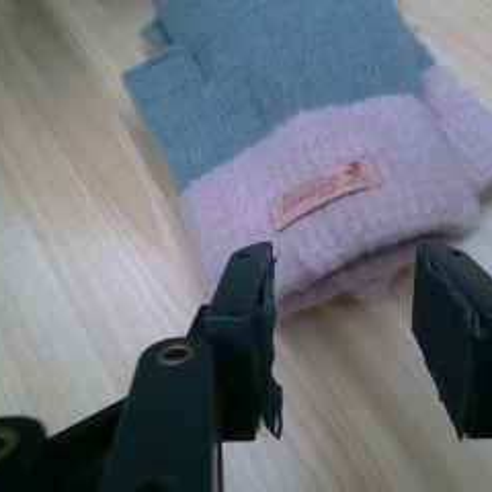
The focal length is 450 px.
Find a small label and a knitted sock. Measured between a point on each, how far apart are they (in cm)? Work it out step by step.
Small label: at (353, 177), depth ≈ 12.6 cm
Knitted sock: at (279, 91), depth ≈ 14.9 cm
Offset across the image ≈ 4.0 cm
Depth offset = 14.9 - 12.6 = 2.3 cm
Straight-line distance = sqrt(offset across the image^2 + depth offset^2) = sqrt(4.0^2 + 2.3^2) = 4.6 cm
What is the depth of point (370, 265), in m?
0.130
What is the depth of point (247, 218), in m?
0.133
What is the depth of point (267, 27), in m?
0.164
